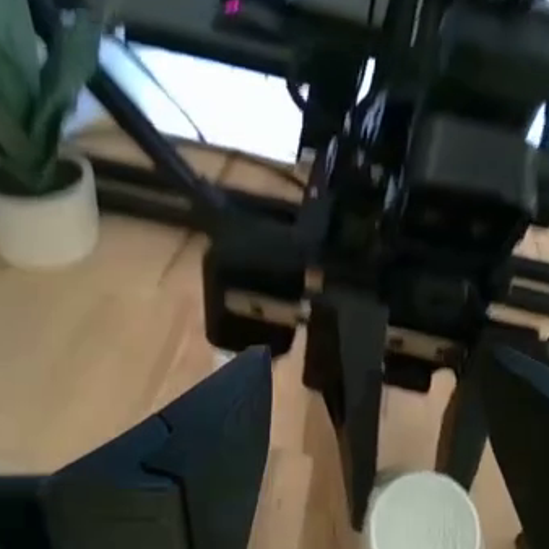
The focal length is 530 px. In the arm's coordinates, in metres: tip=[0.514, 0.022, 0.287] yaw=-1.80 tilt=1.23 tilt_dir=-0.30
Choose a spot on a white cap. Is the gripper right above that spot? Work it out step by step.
White cap: pixel (423, 518)
Going straight down, the gripper lands: below the image
Gap right in the image ≈ 0.021 m
Gap up in the image ≈ -0.011 m (as if seen from straight overhead; perspective puts the point's pixel above the landing spot)
Image right, in the arm's axes = (cos(yaw), sin(yaw)) = (cos(-1.80), sin(-1.80)) = (-0.227, -0.974)
Image up, in the arm's axes = (-sin(yaw), cos(yaw)) = (0.974, -0.227)
Move = gap right × image right + gap up × image up = 0.021 × (-0.227, -0.974) + (-0.011) × (0.974, -0.227) = (-0.015, -0.018) m
Goal = tip + move = (0.514, 0.022) + (-0.015, -0.018) = (0.499, 0.004) m
Length of the move = √((-0.015)² + (-0.018)²) = 0.023 m
Lined up (within 0.02 m)? 0.023 ≥ 0.02, so no
